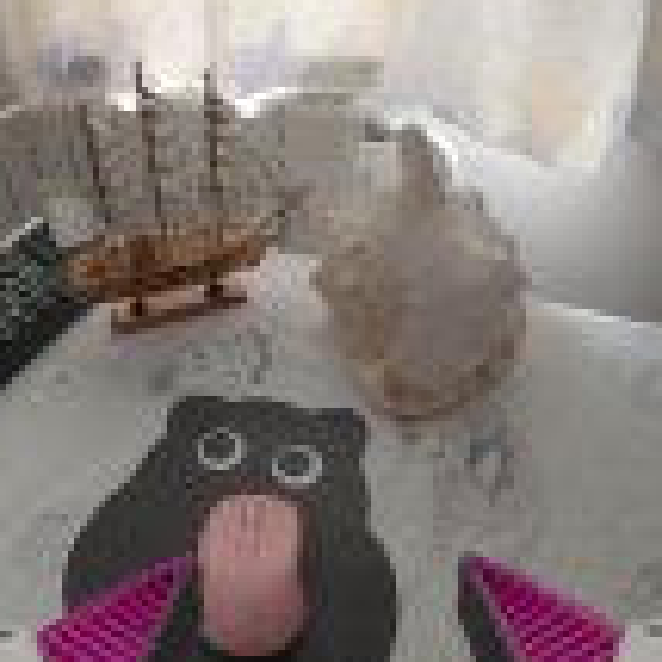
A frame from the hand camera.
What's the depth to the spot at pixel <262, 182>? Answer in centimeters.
I'd estimate 44.9 centimeters.
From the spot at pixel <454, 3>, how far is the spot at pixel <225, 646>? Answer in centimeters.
Best guess: 60.6 centimeters.
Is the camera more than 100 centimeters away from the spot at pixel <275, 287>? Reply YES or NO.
NO.
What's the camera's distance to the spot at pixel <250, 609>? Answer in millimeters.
The depth is 268 millimeters.
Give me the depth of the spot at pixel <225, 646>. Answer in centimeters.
I'd say 26.4 centimeters.
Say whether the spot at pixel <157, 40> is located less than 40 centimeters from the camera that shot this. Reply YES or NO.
NO.
